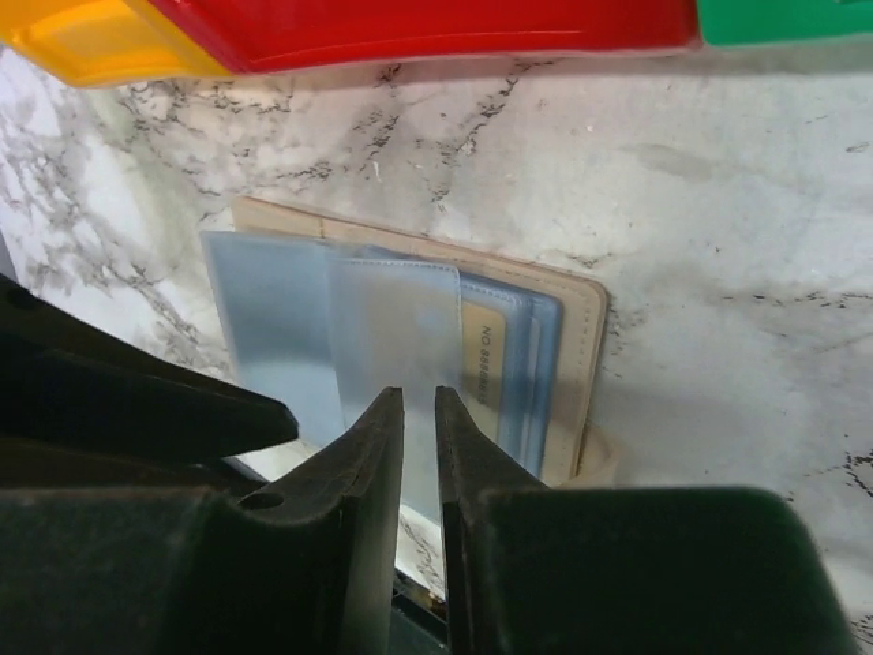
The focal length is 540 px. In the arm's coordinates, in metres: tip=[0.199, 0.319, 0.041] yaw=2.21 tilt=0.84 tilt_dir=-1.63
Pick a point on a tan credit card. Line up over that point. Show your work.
Tan credit card: at (483, 324)
Where the gripper would land: (462, 376)
Offset right in the picture ≈ 0.009 m
Offset up in the picture ≈ 0.020 m
Picture right, in the arm's axes = (cos(yaw), sin(yaw)) = (cos(2.21), sin(2.21)) = (-0.597, 0.803)
Picture up, in the arm's axes = (-sin(yaw), cos(yaw)) = (-0.803, -0.597)
Move = offset right × picture right + offset up × picture up = 0.009 × (-0.597, 0.803) + 0.020 × (-0.803, -0.597) = (-0.021, -0.005) m
New position = tip + move = (0.199, 0.319) + (-0.021, -0.005) = (0.178, 0.314) m
Distance to move = √((-0.021)² + (-0.005)²) = 0.022 m
Lined up before moving (within 0.02 m)? 0.022 ≥ 0.02, so no
